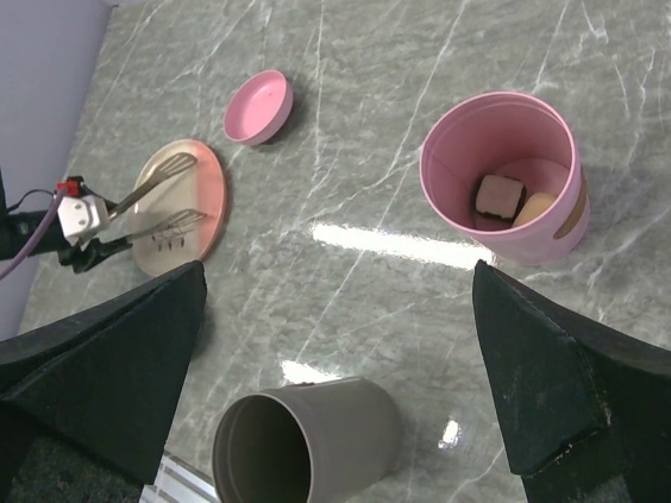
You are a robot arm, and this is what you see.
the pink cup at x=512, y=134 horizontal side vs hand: Right
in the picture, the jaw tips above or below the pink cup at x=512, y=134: Below
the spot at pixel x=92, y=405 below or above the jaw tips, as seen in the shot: Below
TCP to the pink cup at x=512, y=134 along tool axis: 23 centimeters
